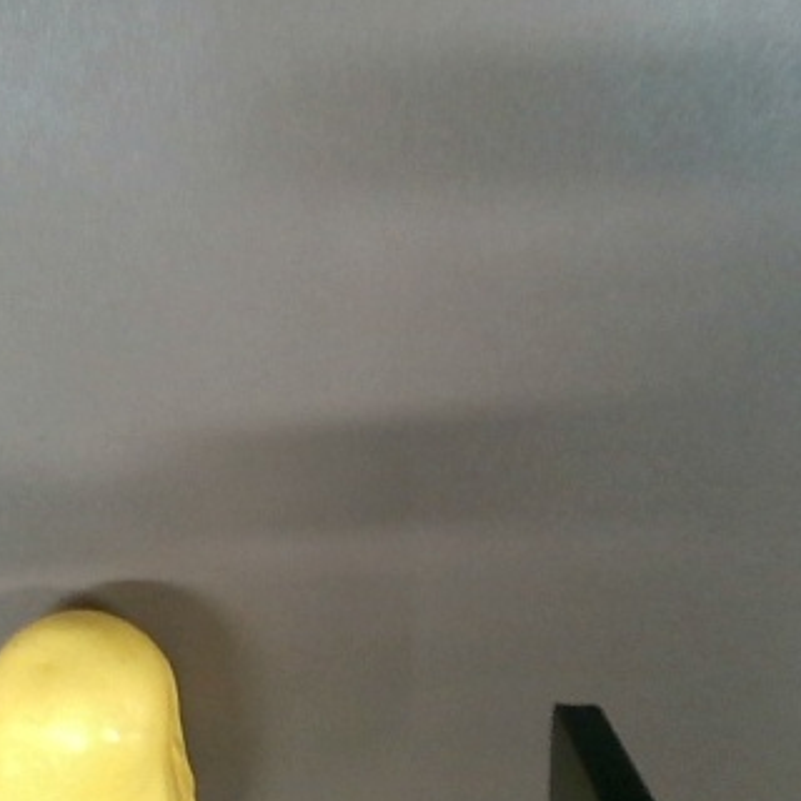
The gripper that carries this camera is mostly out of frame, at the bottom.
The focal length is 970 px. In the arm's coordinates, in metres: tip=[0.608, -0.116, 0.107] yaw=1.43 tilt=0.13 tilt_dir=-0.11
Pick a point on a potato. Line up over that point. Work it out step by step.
Potato: at (91, 767)
Where the gripper would land: (289, 538)
Error right in the image ≈ -0.048 m
Error up in the image ≈ -0.043 m
Image right, in the arm's axes = (cos(yaw), sin(yaw)) = (cos(1.43), sin(1.43)) = (0.140, 0.990)
Image up, in the arm's axes = (-sin(yaw), cos(yaw)) = (-0.990, 0.140)
Move = error right × image right + error up × image up = -0.048 × (0.140, 0.990) + (-0.043) × (-0.990, 0.140) = (0.036, -0.054) m
Goal = tip + move = (0.608, -0.116) + (0.036, -0.054) = (0.644, -0.170) m
Length of the move = √(0.036² + (-0.054)²) = 0.065 m
Lined up to begin with (within 0.02 m)? 0.065 ≥ 0.02, so no
